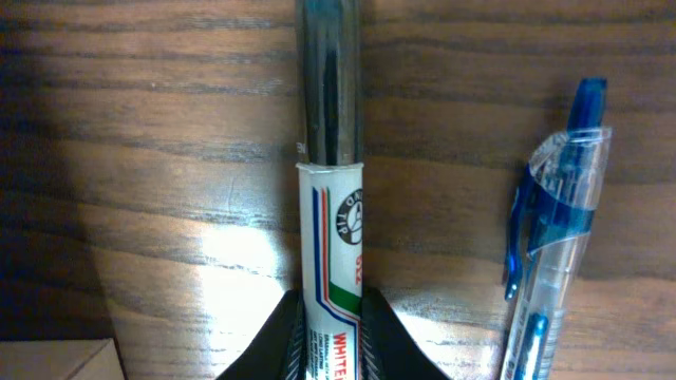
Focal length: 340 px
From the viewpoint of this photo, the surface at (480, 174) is 8.6 centimetres away.
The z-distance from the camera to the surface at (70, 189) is 9.7 centimetres.
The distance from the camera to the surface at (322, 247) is 8.0 centimetres.
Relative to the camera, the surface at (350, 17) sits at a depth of 7.3 centimetres.
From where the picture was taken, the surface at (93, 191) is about 9.7 centimetres away.
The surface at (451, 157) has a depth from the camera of 8.5 centimetres.
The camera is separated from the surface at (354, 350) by 8.7 centimetres.
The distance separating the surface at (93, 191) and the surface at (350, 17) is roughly 8.5 centimetres.
